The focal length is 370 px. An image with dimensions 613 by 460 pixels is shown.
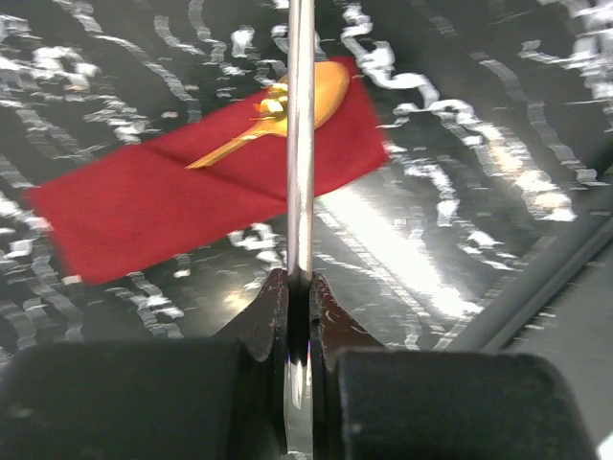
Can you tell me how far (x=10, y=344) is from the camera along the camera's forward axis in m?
0.302

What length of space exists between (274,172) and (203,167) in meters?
0.053

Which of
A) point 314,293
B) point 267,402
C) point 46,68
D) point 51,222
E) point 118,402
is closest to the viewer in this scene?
point 118,402

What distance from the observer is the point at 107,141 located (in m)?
0.292

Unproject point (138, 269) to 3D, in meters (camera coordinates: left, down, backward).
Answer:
(0.130, 0.028, -0.285)

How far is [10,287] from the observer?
299mm

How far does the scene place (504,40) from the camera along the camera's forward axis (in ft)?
0.958

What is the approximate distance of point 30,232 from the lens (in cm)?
29.6

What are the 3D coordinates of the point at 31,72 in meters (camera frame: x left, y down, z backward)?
(0.215, -0.125, -0.287)

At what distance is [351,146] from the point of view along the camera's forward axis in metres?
0.268

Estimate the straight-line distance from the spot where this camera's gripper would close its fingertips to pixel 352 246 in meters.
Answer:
0.158

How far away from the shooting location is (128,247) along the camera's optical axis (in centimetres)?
27.7

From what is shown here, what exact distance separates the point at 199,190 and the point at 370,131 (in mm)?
128

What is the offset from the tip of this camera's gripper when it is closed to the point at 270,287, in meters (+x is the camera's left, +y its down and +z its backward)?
(0.011, -0.001, 0.024)

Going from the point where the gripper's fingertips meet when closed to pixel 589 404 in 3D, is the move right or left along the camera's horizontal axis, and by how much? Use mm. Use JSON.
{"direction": "right", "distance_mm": 25}

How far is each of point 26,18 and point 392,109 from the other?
0.954ft

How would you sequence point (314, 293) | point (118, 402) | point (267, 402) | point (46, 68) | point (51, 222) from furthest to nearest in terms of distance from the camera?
1. point (46, 68)
2. point (51, 222)
3. point (314, 293)
4. point (267, 402)
5. point (118, 402)

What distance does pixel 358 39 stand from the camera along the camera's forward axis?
290mm

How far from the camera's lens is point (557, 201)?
30.2cm

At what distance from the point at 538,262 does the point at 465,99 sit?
0.147 metres

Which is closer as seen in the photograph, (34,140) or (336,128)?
(336,128)

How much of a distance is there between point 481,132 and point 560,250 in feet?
0.393

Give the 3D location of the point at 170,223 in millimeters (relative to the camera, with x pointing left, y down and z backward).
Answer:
(101, -7, -274)

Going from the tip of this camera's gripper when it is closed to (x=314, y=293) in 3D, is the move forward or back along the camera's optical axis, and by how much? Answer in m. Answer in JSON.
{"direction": "back", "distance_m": 0.031}

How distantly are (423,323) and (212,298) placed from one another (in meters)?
0.175

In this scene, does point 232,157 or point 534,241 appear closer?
point 232,157

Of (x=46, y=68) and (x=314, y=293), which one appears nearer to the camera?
(x=314, y=293)
